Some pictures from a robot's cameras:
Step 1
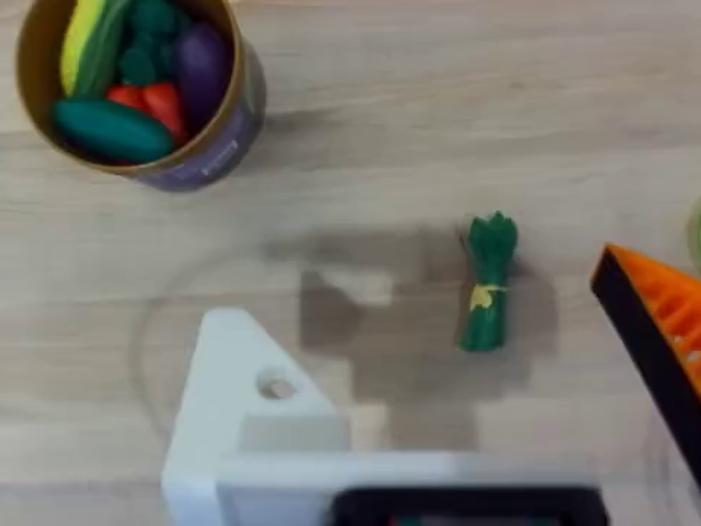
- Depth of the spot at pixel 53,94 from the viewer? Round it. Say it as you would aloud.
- fourteen inches
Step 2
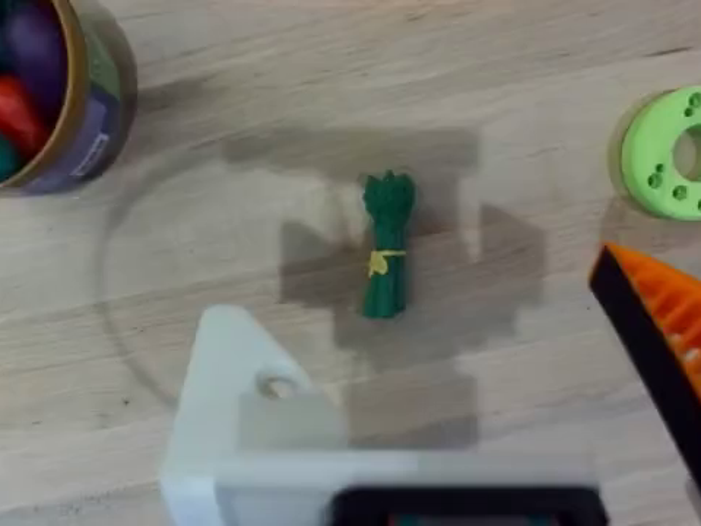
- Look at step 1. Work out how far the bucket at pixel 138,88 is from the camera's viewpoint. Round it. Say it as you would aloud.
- fourteen inches
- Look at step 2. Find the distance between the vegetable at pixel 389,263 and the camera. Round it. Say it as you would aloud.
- fourteen inches
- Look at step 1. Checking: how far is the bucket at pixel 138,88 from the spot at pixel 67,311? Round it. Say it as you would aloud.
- seven inches
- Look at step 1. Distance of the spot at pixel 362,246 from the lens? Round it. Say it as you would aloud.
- sixteen inches
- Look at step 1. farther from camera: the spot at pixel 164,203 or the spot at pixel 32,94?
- the spot at pixel 164,203
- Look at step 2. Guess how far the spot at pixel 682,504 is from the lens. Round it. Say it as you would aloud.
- fifteen inches
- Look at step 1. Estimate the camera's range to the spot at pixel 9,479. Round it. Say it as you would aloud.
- fifteen inches
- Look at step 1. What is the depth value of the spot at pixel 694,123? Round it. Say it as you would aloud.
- seventeen inches
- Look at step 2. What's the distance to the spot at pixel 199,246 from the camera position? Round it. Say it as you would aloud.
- fifteen inches
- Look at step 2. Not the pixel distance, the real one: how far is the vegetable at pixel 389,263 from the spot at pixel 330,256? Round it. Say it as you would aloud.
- two inches
